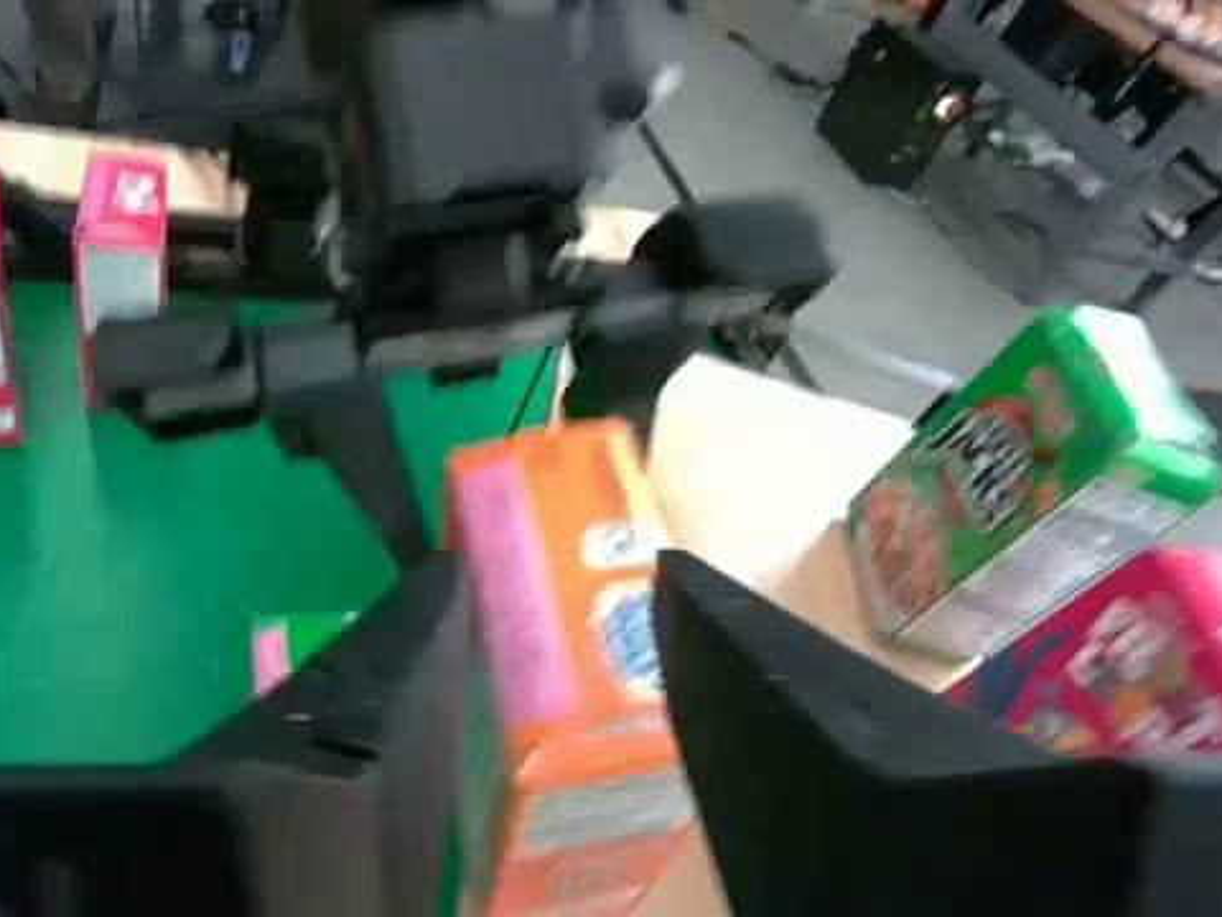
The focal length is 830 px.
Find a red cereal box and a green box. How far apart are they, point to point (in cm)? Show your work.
Red cereal box: at (123, 220), depth ≈ 40.5 cm
Green box: at (1060, 462), depth ≈ 26.6 cm
Difference across the image ≈ 38.5 cm
Depth difference = 40.5 − 26.6 = 13.9 cm
Total distance = √(difference across the image² + depth difference²) = √(38.5² + 13.9²) = 40.9 cm
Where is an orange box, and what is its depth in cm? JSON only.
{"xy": [574, 806], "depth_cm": 14.0}
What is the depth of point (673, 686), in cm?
9.6
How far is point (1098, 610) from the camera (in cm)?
22.9
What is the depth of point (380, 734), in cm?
6.1
